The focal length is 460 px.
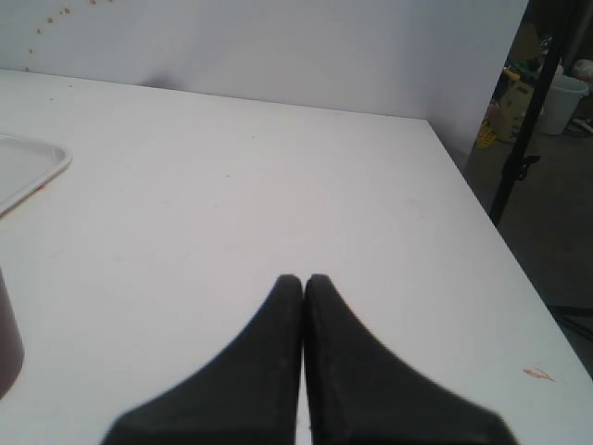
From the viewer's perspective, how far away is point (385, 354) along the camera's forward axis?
0.256 feet

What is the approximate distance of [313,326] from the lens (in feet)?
0.30

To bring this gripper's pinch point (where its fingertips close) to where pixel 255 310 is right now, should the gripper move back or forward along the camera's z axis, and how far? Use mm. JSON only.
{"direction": "forward", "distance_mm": 236}

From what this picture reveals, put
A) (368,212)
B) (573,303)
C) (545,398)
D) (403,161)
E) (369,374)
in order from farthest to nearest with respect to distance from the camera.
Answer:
(573,303) → (403,161) → (368,212) → (545,398) → (369,374)

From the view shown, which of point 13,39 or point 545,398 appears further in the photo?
point 13,39

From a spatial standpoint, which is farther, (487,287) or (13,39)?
(13,39)

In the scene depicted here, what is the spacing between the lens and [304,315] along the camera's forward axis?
3.88 inches

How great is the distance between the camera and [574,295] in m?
1.58

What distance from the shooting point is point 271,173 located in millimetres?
542

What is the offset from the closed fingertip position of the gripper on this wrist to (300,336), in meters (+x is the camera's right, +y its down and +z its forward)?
(-0.001, -0.005, -0.022)

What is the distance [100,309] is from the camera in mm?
338

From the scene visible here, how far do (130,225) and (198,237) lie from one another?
65 mm

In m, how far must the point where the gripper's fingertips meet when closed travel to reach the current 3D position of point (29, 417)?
0.23

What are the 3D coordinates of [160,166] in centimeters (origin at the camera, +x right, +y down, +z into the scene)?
(-15.4, -4.3, 52.2)

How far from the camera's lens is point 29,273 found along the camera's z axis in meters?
0.36

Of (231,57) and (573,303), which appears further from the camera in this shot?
(573,303)

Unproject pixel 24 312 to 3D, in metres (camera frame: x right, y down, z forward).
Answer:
(-0.193, 0.077, 0.327)

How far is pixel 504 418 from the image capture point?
0.30 meters

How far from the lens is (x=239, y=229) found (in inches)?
17.40

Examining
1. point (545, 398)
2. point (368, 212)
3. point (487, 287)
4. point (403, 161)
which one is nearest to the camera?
point (545, 398)

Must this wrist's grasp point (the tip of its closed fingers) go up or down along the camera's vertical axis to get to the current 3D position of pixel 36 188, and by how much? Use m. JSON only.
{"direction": "up", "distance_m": 0.049}

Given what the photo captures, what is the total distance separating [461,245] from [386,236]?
7.8 centimetres

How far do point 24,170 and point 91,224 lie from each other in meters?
0.12

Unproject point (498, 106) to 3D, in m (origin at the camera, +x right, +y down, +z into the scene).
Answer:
(1.308, -0.633, 2.969)

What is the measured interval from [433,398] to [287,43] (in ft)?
2.24

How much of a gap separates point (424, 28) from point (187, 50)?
35.4 cm

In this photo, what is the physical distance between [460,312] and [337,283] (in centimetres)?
10.3
